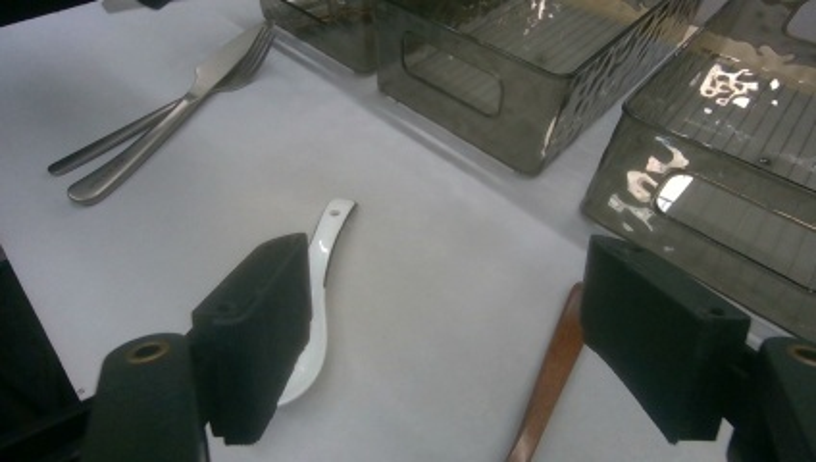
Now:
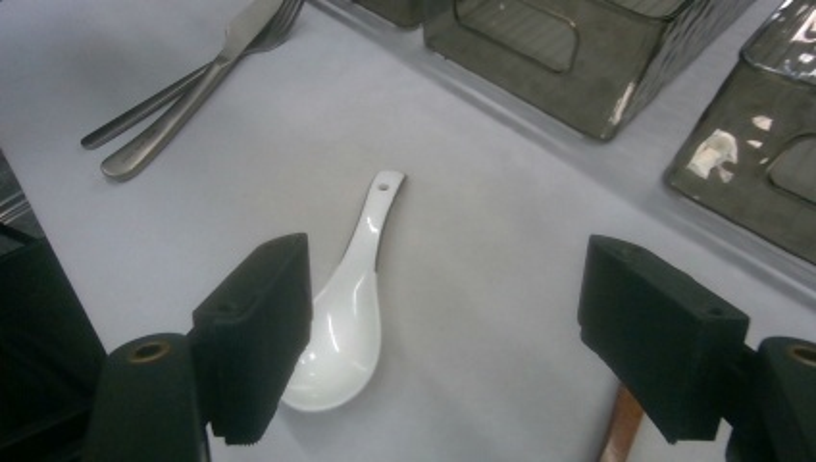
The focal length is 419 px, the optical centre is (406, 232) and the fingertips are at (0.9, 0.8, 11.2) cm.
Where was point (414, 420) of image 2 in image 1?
[354, 421]
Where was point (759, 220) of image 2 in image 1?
[656, 243]
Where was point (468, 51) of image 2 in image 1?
[416, 96]
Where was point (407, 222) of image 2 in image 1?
[354, 244]
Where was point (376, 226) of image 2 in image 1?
[326, 247]
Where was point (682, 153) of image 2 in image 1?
[593, 186]
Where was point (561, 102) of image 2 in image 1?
[495, 142]
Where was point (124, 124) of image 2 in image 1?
[92, 153]
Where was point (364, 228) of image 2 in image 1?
[316, 248]
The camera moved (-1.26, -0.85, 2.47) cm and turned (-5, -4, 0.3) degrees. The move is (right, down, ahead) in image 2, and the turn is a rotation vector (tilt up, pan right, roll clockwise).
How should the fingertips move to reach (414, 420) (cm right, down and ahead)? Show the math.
Match in image 1: (354, 421)
Lens distortion: small
Without the rotation = (354, 421) rotated by (5, 4, -0.3) degrees = (386, 378)
Disparity in y = 378 − 420 = -42 px
Pixels from centre = 378 − 232 = 146 px
Depth = (focal length × move down − pixels from centre × move ahead) ÷ disparity = (419 × (-0.85) − 146 × 2.47) ÷ (-42) = (-356.15 − 360.62) ÷ (-42) = -716.77 ÷ (-42) = 17.1 cm
Right of the camera = (x − centre x) × depth ÷ focal length = (414 − 406) × 17.1 ÷ 419 = 0.3 cm
Down from the camera = (y − centre y) × depth ÷ focal length = (420 − 232) × 17.1 ÷ 419 = 7.7 cm
Offset = (right, down, depth) − fingertips = (0.3, 7.7, 17.1) − (0.9, 0.8, 11.2) = (-0.6, 6.9, 5.9) cm
If I closed now, would that point be between the fingertips? no
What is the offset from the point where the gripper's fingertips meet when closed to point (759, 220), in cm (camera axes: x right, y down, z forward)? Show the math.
Match in image 1: (656, 243)
Lens distortion: small
Without the rotation = (656, 243) rotated by (5, 4, -0.3) degrees = (698, 205)
Disparity in x = 698 − 759 = -61 px
Pixels from centre = 698 − 406 = 292 px
Depth = (focal length × move right − pixels from centre × move ahead) ÷ disparity = (419 × (-1.26) − 292 × 2.47) ÷ (-61) = (-527.94 − 721.24) ÷ (-61) = -1249.18 ÷ (-61) = 20.5 cm
Right of the camera = (x − centre x) × depth ÷ focal length = (759 − 406) × 20.5 ÷ 419 = 17.3 cm
Down from the camera = (y − centre y) × depth ÷ focal length = (220 − 232) × 20.5 ÷ 419 = -0.6 cm
Offset = (right, down, depth) − fingertips = (17.3, -0.6, 20.5) − (0.9, 0.8, 11.2) = (16.4, -1.4, 9.3) cm
If I closed now, would that point be between the fingertips? no
